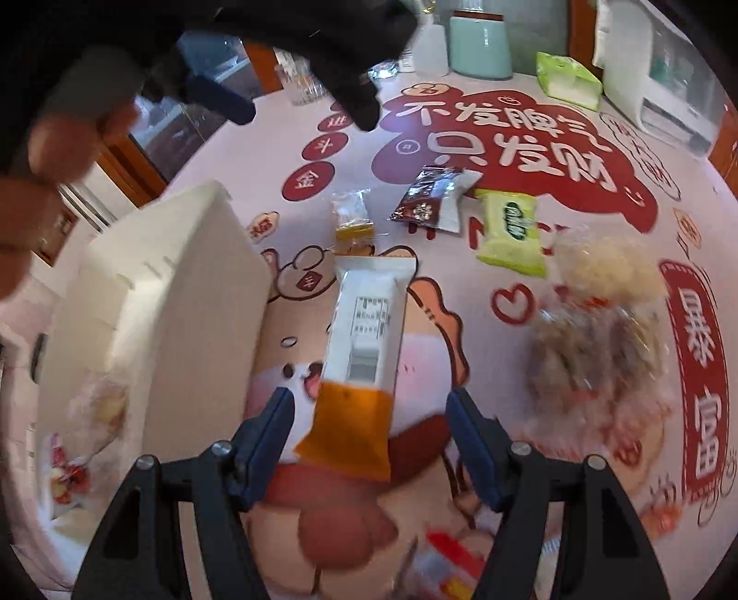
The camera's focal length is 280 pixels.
The actual distance between the spot at pixel (522, 455) and the spot at pixel (321, 513) is close to one hundred sixteen millimetres.
Measured from the camera, the spot at pixel (441, 98) is two hundred ninety-five millimetres away.
From the camera's viewpoint, the closer of the spot at pixel (172, 444) and the spot at pixel (588, 284) is the spot at pixel (172, 444).
The camera is separated from the spot at pixel (467, 142) by two hundred thirty-five millimetres.
Weighing the spot at pixel (522, 455) against the spot at pixel (398, 494) for camera distance, the nearer is the spot at pixel (522, 455).
The distance from the camera to the white-and-orange packet near (364, 350) is one hundred forty-five millimetres.
The distance between the lens and the spot at pixel (321, 513) is one hundred twenty-eight millimetres.
